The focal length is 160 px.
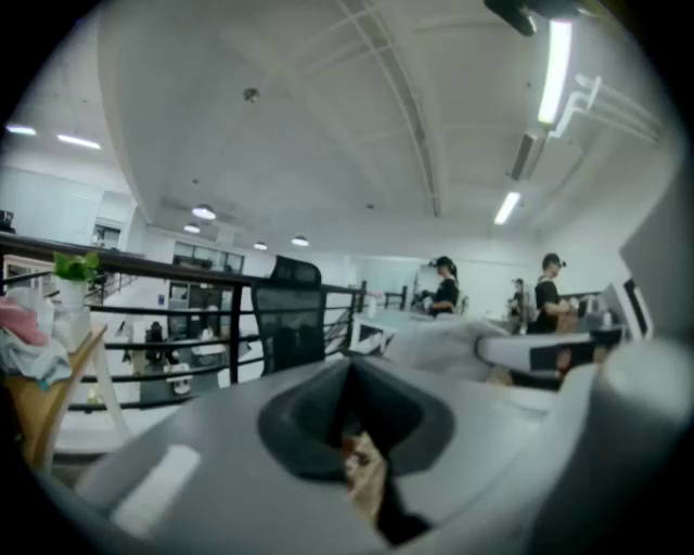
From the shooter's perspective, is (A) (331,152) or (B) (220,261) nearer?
(A) (331,152)

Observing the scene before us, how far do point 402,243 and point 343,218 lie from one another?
1.888 m

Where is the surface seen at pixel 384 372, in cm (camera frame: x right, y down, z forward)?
(2.0, 5.2, 8.2)

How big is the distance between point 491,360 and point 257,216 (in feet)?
19.311

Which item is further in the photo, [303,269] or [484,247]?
[484,247]

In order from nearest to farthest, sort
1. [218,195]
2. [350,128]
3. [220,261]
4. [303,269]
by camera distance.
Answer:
[303,269] → [350,128] → [218,195] → [220,261]

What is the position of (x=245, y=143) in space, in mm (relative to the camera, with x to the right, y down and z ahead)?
(-1805, -2383, 2116)

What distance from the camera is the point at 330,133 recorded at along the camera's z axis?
2121 mm

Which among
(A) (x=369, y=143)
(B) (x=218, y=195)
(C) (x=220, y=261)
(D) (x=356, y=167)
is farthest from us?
(C) (x=220, y=261)

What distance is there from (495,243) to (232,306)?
5344mm

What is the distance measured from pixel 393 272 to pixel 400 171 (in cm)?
289.8

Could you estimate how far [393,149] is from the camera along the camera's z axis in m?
2.366

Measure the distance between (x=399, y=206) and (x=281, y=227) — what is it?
388.8 centimetres

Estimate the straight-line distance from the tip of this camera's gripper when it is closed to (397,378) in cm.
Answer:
4.2

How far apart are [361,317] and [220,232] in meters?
6.077

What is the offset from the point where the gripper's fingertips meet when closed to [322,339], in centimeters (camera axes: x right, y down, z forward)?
(-17.1, 35.2, 90.8)

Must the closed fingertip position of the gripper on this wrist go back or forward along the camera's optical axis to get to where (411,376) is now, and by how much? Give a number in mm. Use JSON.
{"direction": "back", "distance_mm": 38}

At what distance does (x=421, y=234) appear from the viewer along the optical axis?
14.086ft

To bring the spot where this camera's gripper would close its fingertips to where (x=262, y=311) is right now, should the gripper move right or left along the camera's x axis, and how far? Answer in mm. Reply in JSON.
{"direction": "left", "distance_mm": 418}

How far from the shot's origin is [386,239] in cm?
473.3

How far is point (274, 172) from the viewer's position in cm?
297.6

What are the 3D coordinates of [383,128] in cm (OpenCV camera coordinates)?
(55.4, -232.9, 198.0)

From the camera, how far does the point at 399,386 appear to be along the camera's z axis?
0.065m

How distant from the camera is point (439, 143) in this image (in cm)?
185.5

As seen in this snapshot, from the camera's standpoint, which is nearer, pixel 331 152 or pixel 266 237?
pixel 331 152

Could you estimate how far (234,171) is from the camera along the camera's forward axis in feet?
9.036

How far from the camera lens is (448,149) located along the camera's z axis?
2007 mm
